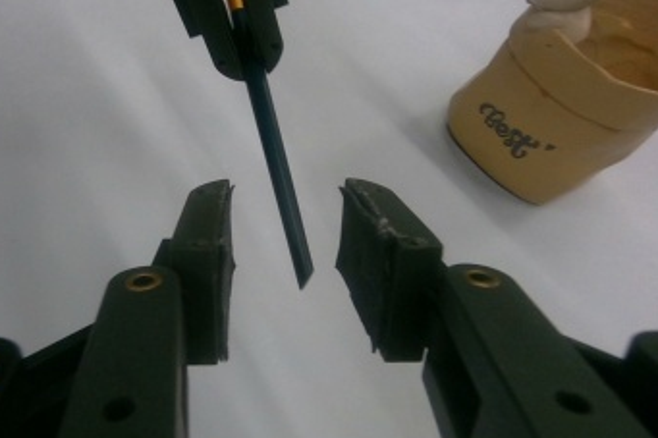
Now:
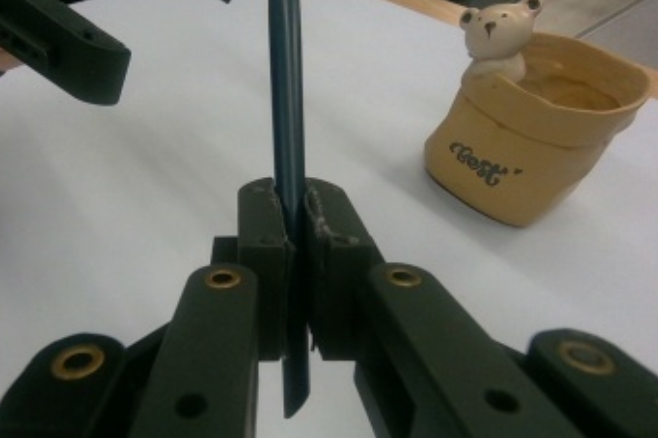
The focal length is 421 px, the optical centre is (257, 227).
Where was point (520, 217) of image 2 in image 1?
[538, 194]
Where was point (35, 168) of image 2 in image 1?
[17, 76]
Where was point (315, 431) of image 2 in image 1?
[291, 397]
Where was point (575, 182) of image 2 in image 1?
[610, 165]
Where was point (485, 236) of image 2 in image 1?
[497, 210]
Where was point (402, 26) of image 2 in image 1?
out of view
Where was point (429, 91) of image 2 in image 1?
[465, 33]
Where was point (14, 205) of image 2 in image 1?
out of view
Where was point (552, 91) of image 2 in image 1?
[610, 55]
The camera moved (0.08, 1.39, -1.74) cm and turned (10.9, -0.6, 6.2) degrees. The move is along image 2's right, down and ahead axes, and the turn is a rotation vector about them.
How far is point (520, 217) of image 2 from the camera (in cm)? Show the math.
In image 1: (538, 194)
Lens distortion: small
Without the rotation = (538, 194) rotated by (-10.9, 0.6, -6.2) degrees = (542, 244)
Shift in y = 244 - 217 = 27 px
Pixels from centre = 244 - 227 = 17 px
Depth = (focal length · move down - pixels from centre · move ahead) / shift = (421 · 1.39 - 17 · (-1.74)) / 27 = (585.19 - (-29.58)) / 27 = 614.77 / 27 = 22.8 cm
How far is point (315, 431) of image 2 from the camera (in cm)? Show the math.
In image 1: (291, 397)
Lens distortion: small
Without the rotation = (291, 397) rotated by (-10.9, 0.6, -6.2) degrees = (324, 494)
Shift in y = 494 - 431 = 63 px
Pixels from centre = 494 - 227 = 267 px
Depth = (focal length · move down - pixels from centre · move ahead) / shift = (421 · 1.39 - 267 · (-1.74)) / 63 = (585.19 - (-464.58)) / 63 = 1049.77 / 63 = 16.7 cm
